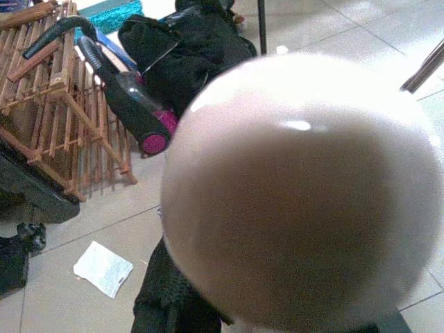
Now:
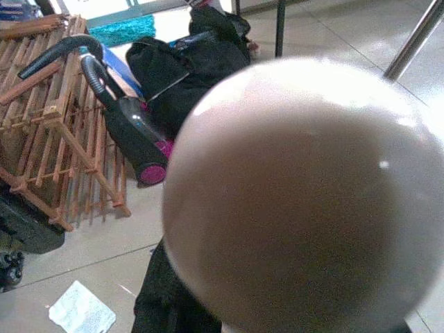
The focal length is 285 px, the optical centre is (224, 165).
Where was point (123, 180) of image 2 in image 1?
[127, 151]
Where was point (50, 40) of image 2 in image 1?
[46, 25]
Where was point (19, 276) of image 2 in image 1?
[44, 242]
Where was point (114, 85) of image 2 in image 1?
[110, 62]
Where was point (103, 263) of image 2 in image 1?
[117, 225]
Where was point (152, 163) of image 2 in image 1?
[151, 132]
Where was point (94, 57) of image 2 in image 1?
[88, 38]
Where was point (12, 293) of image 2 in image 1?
[39, 257]
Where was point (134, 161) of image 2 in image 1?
[135, 133]
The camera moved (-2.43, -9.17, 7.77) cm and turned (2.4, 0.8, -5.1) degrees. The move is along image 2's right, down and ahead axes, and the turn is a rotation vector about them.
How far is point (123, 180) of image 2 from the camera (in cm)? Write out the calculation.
Match in image 1: (127, 151)
Lens distortion: small
Corrected for the turn = (127, 151) rotated by (-2.4, -0.8, 5.1) degrees = (124, 154)
Disparity in y = 154 - 180 = -26 px
Pixels from centre = 154 - 165 = -11 px
Depth = (focal length * move down - pixels from centre * move ahead) / disparity = (285 * (-9.17) - (-11) * 7.77) / (-26) = (-2613.45 - (-85.47)) / (-26) = -2527.98 / (-26) = 97.2 cm
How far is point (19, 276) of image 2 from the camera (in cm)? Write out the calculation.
Match in image 1: (44, 242)
Lens distortion: small
Corrected for the turn = (44, 242) rotated by (-2.4, -0.8, 5.1) degrees = (30, 239)
Disparity in y = 239 - 276 = -37 px
Pixels from centre = 239 - 165 = 74 px
Depth = (focal length * move down - pixels from centre * move ahead) / disparity = (285 * (-9.17) - 74 * 7.77) / (-37) = (-2613.45 - 574.98) / (-37) = -3188.43 / (-37) = 86.2 cm
